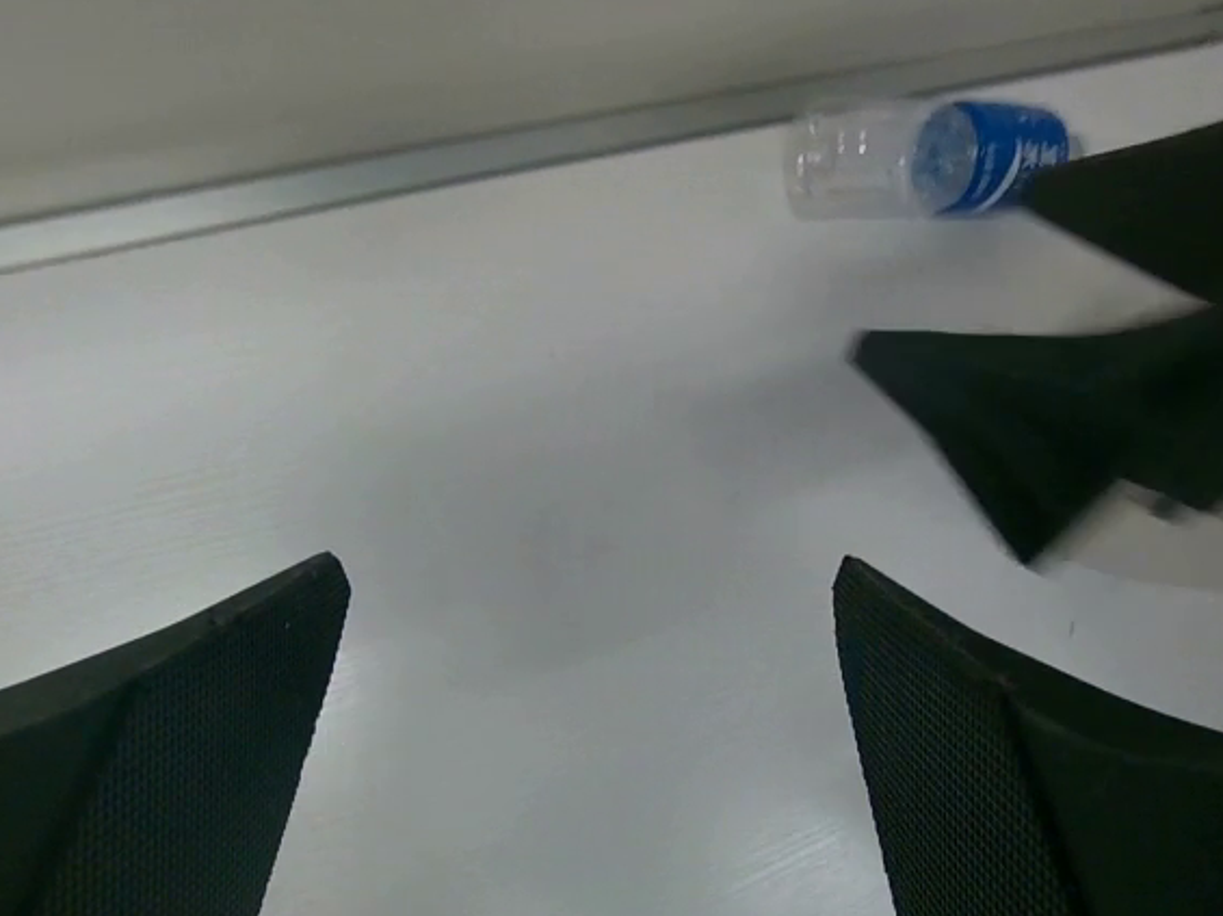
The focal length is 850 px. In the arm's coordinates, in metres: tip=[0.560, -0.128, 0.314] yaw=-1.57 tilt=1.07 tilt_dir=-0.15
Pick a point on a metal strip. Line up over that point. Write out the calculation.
Metal strip: at (122, 226)
Where the gripper would land: (450, 600)
Error right in the picture ≈ -0.168 m
Error up in the picture ≈ 0.180 m
Picture right, in the arm's axes = (cos(yaw), sin(yaw)) = (cos(-1.57), sin(-1.57)) = (0.001, -1.000)
Picture up, in the arm's axes = (-sin(yaw), cos(yaw)) = (1.000, 0.001)
Move = error right × picture right + error up × picture up = -0.168 × (0.001, -1.000) + 0.180 × (1.000, 0.001) = (0.180, 0.168) m
New position = tip + move = (0.560, -0.128) + (0.180, 0.168) = (0.740, 0.040) m
Distance to move = √(0.180² + 0.168²) = 0.246 m
Lined up to begin with (within 0.02 m)? 0.246 ≥ 0.02, so no
